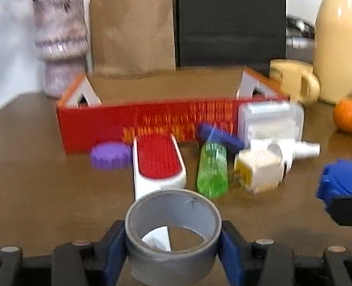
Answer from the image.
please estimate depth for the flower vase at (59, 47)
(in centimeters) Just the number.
69.6
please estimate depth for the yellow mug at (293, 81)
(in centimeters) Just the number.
63.5
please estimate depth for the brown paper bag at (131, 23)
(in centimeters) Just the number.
74.2
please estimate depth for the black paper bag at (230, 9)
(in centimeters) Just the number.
70.0
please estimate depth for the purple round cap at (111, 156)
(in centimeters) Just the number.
40.9
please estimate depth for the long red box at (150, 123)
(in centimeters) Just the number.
44.7
